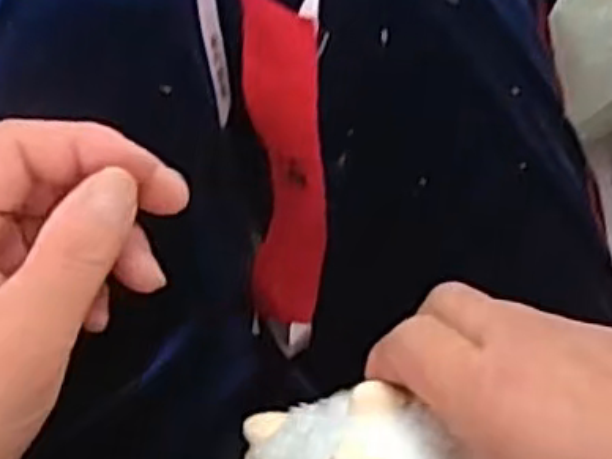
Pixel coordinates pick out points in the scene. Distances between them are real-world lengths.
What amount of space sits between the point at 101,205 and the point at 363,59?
0.376 feet

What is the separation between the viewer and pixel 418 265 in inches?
14.09

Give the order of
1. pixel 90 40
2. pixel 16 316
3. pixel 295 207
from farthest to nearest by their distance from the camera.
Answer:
pixel 295 207, pixel 90 40, pixel 16 316

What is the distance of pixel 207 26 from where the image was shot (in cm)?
36.9

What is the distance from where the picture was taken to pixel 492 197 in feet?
1.175

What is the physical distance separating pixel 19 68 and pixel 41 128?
0.063m

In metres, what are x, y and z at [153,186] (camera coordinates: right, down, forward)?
(-0.048, -0.013, 0.308)

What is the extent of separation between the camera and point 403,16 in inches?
13.55

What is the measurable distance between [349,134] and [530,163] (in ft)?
0.223

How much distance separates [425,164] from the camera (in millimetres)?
353

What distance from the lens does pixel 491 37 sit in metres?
0.355

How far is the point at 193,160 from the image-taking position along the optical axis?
37.3cm

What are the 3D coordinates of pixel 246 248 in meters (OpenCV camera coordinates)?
(-0.025, 0.008, 0.407)

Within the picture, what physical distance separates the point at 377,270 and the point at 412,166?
1.64 inches

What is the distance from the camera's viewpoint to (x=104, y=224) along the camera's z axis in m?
0.286

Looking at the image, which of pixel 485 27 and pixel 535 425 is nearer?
pixel 535 425

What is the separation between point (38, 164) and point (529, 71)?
18.2 cm

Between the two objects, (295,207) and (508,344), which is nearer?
(508,344)

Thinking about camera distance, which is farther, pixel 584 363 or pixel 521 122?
pixel 521 122

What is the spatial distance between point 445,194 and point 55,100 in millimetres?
143

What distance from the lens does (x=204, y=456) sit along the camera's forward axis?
1.277 feet

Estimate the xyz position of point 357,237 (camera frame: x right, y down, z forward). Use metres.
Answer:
(0.019, 0.003, 0.368)

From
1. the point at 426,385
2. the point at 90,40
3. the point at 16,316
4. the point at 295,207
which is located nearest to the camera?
the point at 16,316
